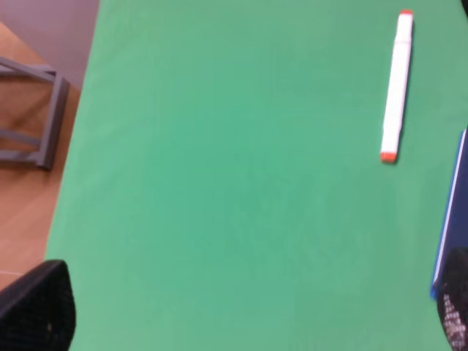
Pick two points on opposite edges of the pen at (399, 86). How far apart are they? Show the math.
True span ≈ 1.7 cm
Edges: (388, 85), (406, 87)
Apparent span = √((406 − 388)² + (87 − 85)²) = 18 px
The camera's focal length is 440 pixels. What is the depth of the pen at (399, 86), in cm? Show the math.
Depth = focal length × true span / apparent span = 440 × 1.7 / 18 = 41.6 cm
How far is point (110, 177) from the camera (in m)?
0.446
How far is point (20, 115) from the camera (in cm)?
181.3
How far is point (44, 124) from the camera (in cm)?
177.5
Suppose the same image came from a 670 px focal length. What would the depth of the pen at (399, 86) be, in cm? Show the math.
Depth = focal length × true span / apparent span = 670 × 1.7 / 18 = 63.3 cm
